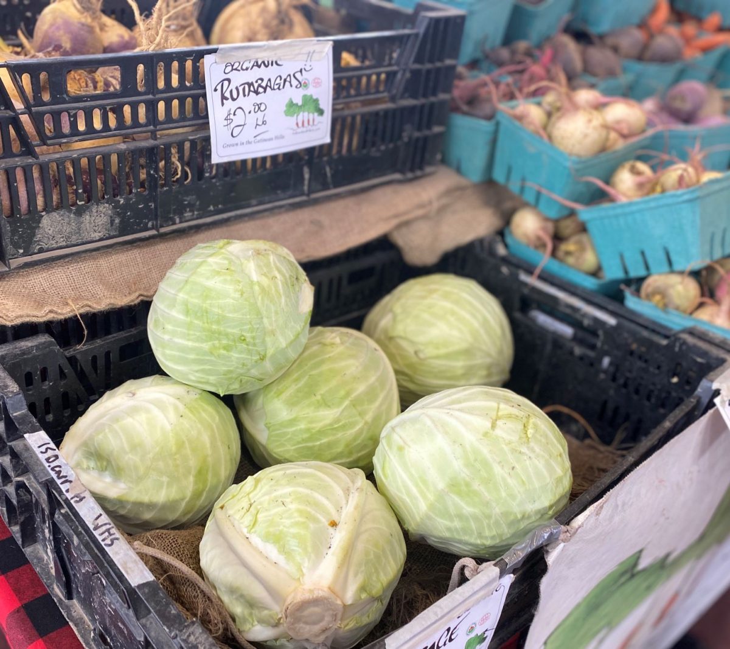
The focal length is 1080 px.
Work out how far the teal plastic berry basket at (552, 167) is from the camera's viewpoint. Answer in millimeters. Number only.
1146
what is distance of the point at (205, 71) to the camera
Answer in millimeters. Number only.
884
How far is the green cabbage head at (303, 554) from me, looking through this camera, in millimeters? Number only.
769
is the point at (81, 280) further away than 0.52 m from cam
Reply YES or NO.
YES
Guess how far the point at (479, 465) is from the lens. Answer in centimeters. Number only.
82.4
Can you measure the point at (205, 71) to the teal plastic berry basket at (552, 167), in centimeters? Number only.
42.3
